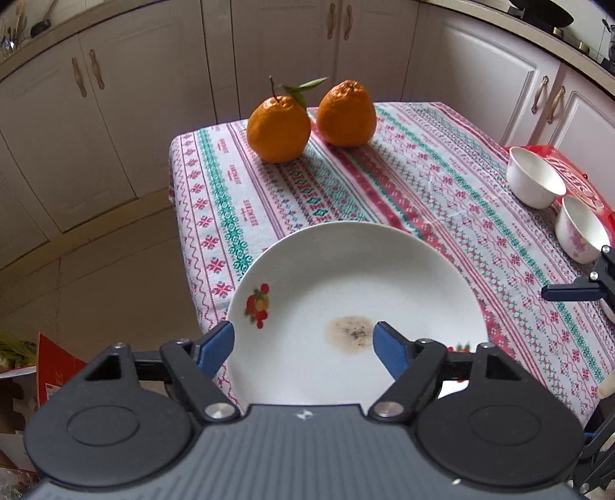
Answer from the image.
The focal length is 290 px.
1. Can you see whether the point at x=399, y=155 or the point at x=328, y=225 is farther from the camera?
The point at x=399, y=155
2. Can you estimate how far the point at x=278, y=332 is from the point at x=399, y=155? Roughly is fine.
~306 millimetres
3. Please give distance of the point at x=283, y=80 from the point at x=502, y=282. Roughly is fine.
~935 millimetres
4. I want to know how far the point at x=70, y=210 is from the camera. Roughly is fine.
~801 millimetres
5. Give the depth of the point at x=245, y=34 relative to the camera. Roughly is fine.
~672 millimetres
6. Camera-wise, the point at x=502, y=282 or the point at x=283, y=80, which is closer?
The point at x=502, y=282
